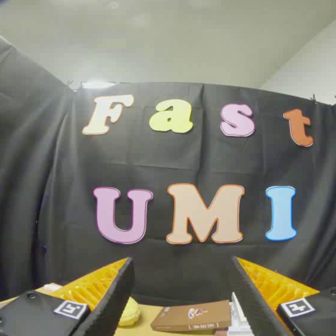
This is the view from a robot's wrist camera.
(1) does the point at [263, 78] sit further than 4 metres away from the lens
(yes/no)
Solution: no
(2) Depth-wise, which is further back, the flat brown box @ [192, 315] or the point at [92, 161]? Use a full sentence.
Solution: Between the flat brown box @ [192, 315] and the point at [92, 161], the greater distance from the camera belongs to the point at [92, 161].
